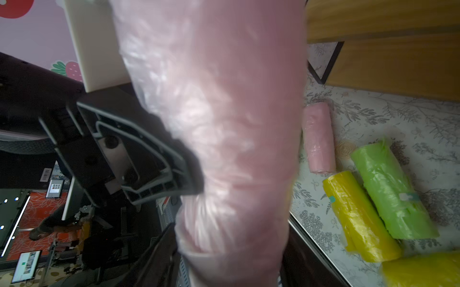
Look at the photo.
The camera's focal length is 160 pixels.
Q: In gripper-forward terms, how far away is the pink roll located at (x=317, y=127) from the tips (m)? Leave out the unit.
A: 0.258
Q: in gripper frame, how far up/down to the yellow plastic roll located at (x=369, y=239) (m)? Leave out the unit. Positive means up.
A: -0.155
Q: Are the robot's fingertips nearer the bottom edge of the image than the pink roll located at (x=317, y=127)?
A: yes
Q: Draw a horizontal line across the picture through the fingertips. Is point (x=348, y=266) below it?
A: yes
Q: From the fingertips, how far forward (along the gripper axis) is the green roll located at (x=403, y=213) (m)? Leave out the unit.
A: 0.103
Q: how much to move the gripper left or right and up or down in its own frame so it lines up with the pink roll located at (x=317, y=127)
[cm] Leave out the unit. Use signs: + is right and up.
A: 19.0, -4.1
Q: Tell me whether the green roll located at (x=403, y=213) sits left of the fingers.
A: no
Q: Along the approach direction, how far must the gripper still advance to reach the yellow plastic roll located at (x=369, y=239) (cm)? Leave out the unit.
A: 10.1
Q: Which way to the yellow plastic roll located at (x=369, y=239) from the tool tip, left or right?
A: right
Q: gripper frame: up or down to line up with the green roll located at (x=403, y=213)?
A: down
